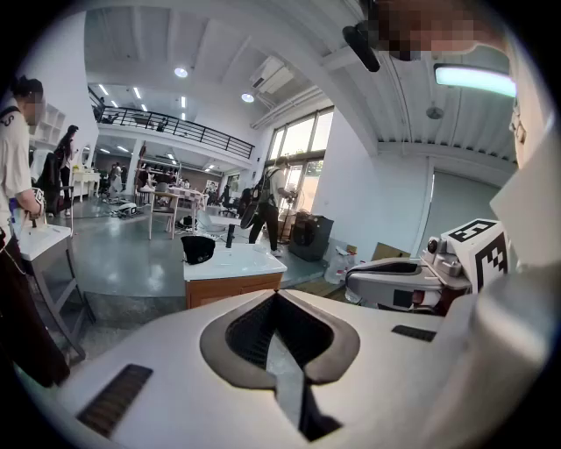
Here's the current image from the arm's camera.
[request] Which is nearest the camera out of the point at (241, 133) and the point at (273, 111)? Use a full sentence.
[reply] Between the point at (241, 133) and the point at (273, 111), the one closer to the camera is the point at (273, 111).
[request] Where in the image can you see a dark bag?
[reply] (199, 249)
